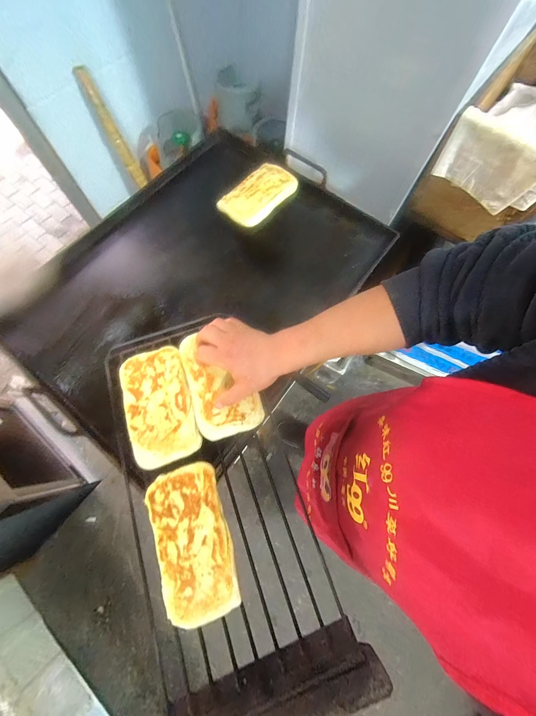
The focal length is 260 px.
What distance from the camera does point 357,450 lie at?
40.8 cm

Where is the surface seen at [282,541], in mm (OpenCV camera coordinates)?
(63, 805, 1136)

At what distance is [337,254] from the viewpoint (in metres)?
0.546

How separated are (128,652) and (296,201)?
1.674 meters

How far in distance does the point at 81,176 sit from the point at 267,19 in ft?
3.062

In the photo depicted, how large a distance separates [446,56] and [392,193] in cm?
49.5

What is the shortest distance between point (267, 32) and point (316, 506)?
171.0 centimetres

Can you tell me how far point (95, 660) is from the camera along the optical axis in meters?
0.975

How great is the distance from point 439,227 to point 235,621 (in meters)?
1.580

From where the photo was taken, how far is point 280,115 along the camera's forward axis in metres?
1.181

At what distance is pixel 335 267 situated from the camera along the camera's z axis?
0.540 meters

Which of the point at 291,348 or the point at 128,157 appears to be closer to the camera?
the point at 291,348

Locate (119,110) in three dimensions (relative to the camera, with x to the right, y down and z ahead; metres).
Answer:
(-0.580, -0.966, 1.011)

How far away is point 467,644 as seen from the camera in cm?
21.1

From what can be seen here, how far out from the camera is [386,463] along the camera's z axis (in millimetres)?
316

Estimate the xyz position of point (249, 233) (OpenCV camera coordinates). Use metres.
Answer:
(-0.039, -0.264, 0.550)

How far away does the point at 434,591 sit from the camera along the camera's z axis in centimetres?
23.8

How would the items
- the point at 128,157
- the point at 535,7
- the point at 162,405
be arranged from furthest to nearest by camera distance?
1. the point at 128,157
2. the point at 535,7
3. the point at 162,405

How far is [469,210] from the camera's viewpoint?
25.03 inches

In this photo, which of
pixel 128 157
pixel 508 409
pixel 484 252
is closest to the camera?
pixel 508 409

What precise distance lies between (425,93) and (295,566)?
171.1 centimetres

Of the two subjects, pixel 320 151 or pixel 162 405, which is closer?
pixel 162 405
